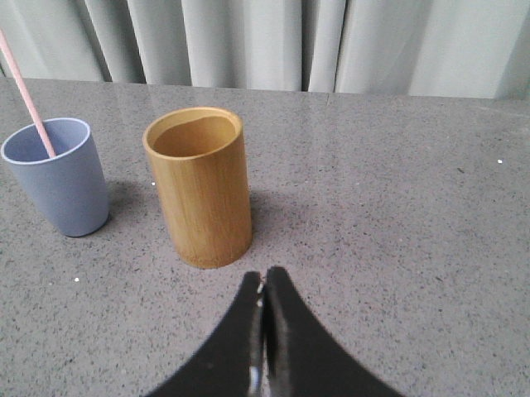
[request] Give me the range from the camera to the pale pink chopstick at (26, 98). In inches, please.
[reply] 15.2 inches.
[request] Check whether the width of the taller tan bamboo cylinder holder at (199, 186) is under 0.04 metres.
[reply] Nope.
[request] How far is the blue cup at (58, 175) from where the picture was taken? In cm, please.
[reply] 35.9 centimetres.
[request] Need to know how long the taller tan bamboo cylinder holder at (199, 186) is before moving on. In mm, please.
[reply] 146 millimetres.
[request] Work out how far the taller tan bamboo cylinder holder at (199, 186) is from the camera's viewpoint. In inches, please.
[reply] 12.4 inches.
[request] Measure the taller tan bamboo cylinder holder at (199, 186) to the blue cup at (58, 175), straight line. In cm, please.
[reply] 13.7 centimetres.
